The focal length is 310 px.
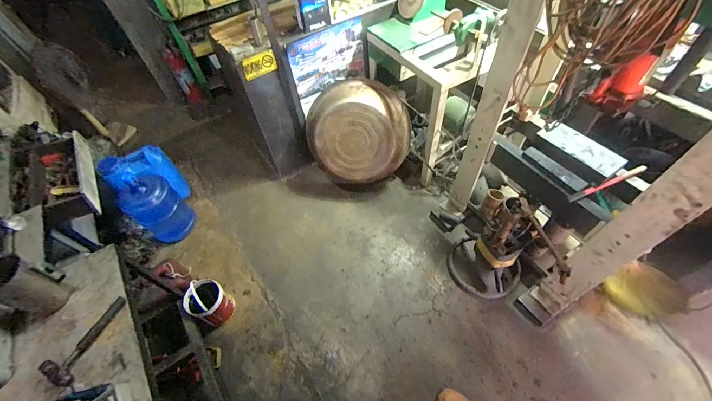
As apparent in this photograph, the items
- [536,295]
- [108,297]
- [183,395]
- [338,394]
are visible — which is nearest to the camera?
[108,297]

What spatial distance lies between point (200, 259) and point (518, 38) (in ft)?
5.98

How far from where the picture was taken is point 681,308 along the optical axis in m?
1.49

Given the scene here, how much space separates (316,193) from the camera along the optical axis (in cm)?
203.8

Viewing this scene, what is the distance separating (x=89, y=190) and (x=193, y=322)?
29.36 inches

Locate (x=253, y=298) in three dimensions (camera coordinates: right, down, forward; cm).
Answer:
(-54.0, 51.7, 162.5)

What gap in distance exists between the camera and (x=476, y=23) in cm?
129.0

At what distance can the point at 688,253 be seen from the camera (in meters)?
1.42

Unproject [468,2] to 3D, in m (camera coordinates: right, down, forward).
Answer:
(0.614, -1.079, 1.689)

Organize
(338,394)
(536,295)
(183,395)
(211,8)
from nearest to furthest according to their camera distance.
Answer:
(183,395)
(338,394)
(536,295)
(211,8)

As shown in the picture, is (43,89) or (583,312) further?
(43,89)

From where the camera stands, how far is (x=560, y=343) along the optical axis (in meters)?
1.46

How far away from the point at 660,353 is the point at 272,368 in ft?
5.98

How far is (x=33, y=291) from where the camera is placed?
88.2 cm

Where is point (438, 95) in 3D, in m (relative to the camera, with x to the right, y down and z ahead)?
(0.405, -0.514, 1.516)

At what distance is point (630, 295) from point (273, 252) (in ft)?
6.26

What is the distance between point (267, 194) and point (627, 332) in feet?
6.90

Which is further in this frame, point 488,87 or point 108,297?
point 488,87

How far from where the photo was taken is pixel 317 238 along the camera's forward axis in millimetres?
1789

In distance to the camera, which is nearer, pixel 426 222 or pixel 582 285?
pixel 582 285

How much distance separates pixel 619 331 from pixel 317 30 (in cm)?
214.8

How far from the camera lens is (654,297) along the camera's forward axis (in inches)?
61.39

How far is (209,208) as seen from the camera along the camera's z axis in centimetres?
198.1
